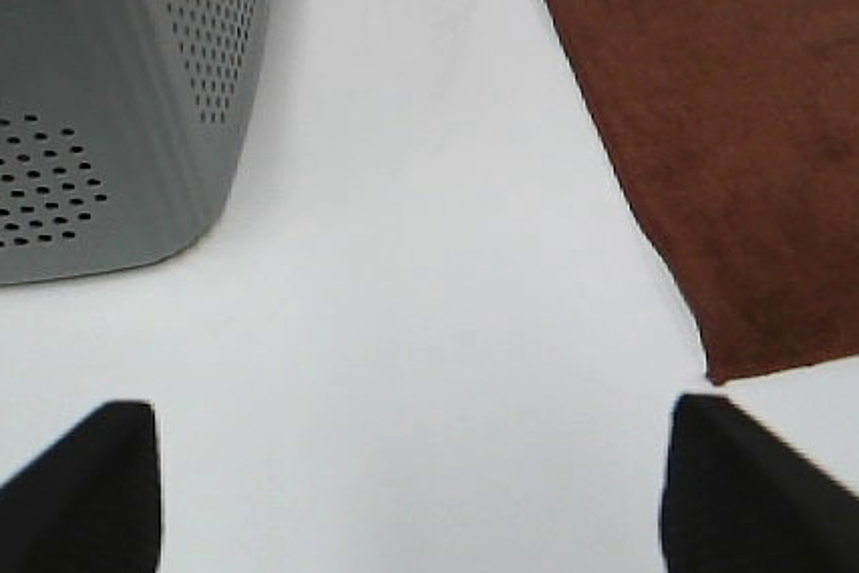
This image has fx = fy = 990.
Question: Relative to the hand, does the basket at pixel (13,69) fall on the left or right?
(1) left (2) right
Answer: (1)

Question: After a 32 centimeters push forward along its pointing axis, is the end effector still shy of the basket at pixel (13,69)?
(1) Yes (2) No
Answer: (2)

